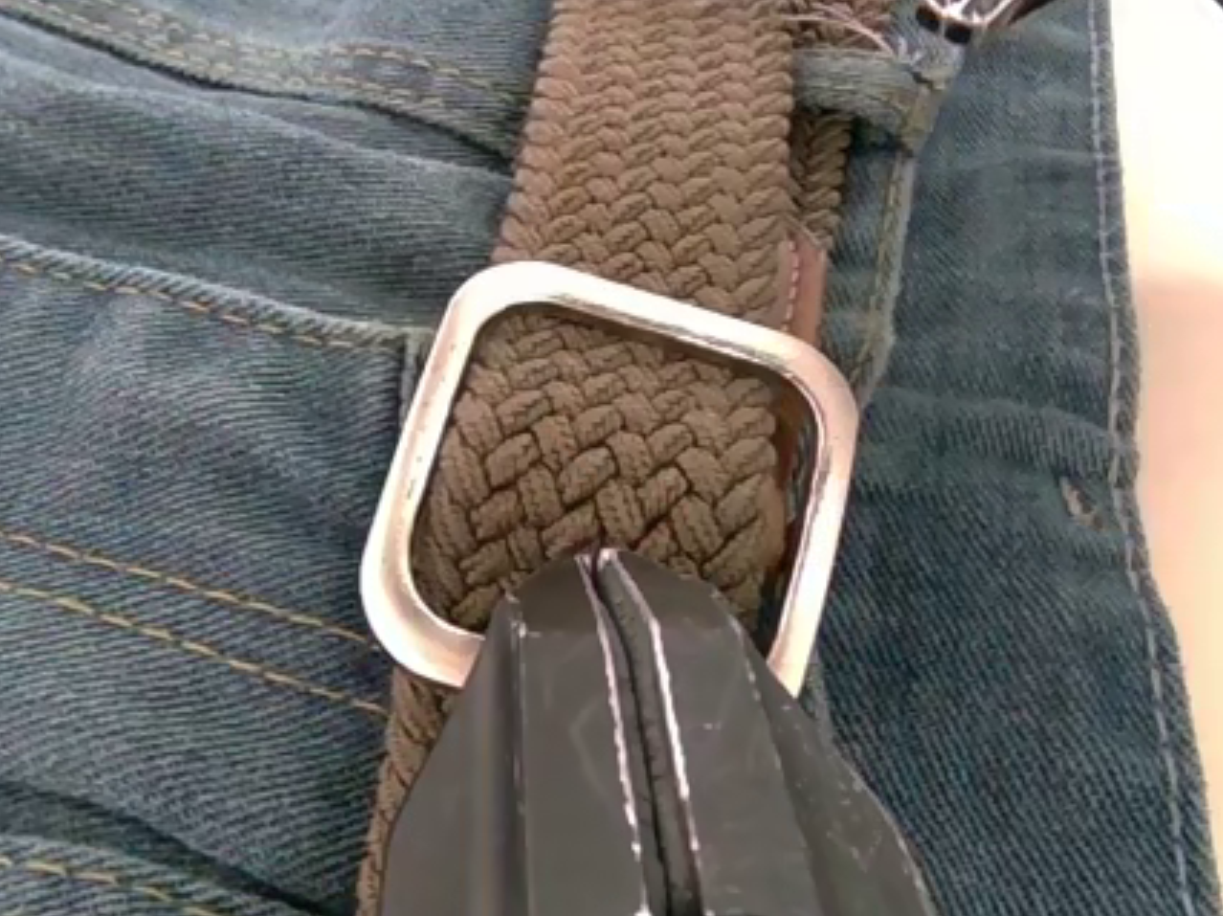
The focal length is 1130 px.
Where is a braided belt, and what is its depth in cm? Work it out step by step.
Pixel: (673, 179)
Endpoints: (515, 191), (815, 260)
Apparent size = √((815 - 515)² + (260 - 191)²) = 308 px
True size ≈ 3.5 cm
Distance from the camera = focal length · true size / apparent size = 1130 · 3.5 / 308 = 12.8 cm
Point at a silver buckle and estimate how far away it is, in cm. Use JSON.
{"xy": [432, 647], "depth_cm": 9.8}
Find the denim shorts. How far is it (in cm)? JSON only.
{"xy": [50, 182], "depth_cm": 13.9}
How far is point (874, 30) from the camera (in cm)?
14.6
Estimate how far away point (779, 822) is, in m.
0.06
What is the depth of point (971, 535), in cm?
12.6
